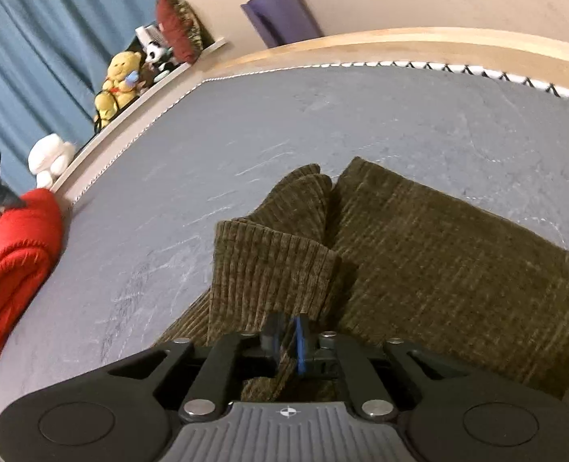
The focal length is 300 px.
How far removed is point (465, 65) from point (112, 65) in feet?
5.003

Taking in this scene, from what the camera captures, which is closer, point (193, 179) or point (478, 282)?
point (478, 282)

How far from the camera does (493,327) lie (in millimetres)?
126

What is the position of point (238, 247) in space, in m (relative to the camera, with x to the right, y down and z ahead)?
(-0.025, 0.009, 0.161)

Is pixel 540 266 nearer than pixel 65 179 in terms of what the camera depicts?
Yes

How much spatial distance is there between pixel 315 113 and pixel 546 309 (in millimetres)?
376

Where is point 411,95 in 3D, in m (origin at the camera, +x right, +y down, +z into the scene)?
(0.153, -0.168, 0.320)

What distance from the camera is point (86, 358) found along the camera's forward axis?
0.329 meters

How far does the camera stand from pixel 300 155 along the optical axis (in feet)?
1.155

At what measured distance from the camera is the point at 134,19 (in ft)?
4.744

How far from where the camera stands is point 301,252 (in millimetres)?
154

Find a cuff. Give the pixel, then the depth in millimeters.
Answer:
[267, 269], 155 millimeters

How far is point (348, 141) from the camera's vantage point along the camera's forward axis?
319 millimetres

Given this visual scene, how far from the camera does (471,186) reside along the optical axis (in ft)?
0.648

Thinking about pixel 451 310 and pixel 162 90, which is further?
pixel 162 90

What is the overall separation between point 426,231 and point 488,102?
0.635 feet

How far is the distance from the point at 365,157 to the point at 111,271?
1.408 feet

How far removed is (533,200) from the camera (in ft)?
0.525
